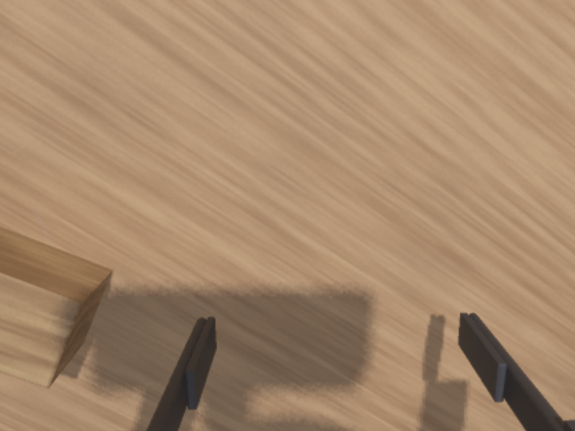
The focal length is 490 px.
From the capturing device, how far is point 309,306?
155mm

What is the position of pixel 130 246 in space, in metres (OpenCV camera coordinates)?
(-0.047, 0.009, 0.149)

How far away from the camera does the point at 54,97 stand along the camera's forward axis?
139mm

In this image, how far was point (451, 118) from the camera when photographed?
0.463ft

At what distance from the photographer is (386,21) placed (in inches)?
5.30

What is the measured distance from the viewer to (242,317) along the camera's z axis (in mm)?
156

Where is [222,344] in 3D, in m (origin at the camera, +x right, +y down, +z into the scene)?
(-0.021, 0.042, 0.158)

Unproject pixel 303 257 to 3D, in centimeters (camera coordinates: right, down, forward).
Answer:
(0.5, 1.3, 15.1)

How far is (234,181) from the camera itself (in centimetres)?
14.5

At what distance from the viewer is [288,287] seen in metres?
0.154

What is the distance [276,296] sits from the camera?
0.154 metres

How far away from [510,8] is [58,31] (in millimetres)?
124

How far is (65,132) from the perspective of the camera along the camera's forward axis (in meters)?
0.141
